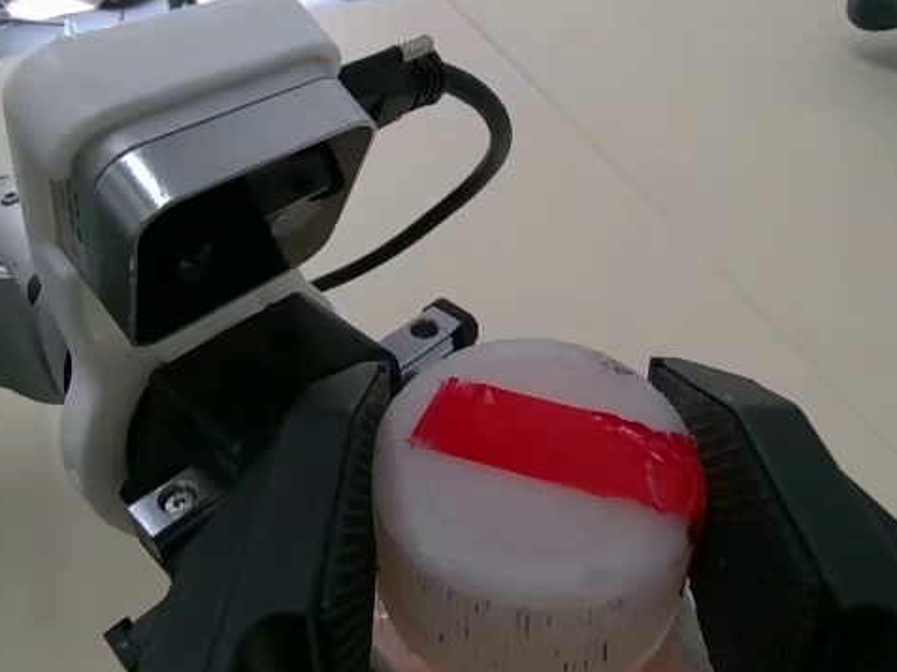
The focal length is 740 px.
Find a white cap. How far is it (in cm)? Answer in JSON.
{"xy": [528, 560], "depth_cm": 7.4}
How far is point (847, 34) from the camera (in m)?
0.605
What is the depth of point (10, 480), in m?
0.312
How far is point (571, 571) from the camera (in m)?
0.073
